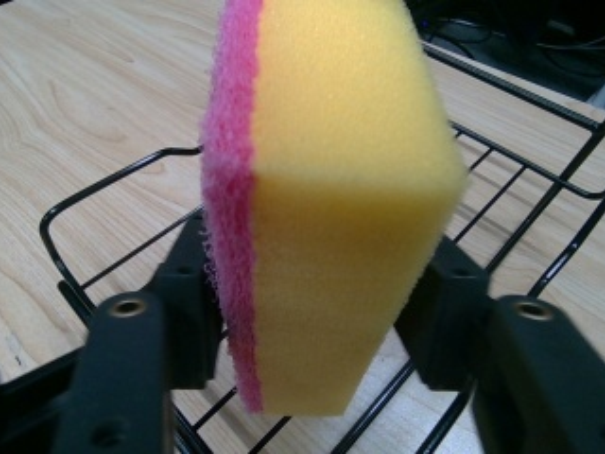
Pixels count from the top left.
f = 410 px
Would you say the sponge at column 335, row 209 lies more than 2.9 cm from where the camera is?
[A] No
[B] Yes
[B]
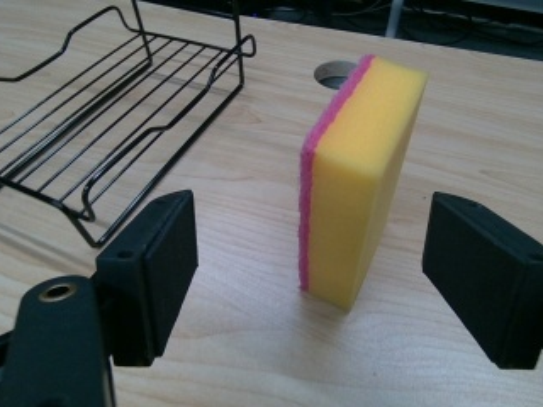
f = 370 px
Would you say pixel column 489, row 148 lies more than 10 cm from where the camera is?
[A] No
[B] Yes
[B]
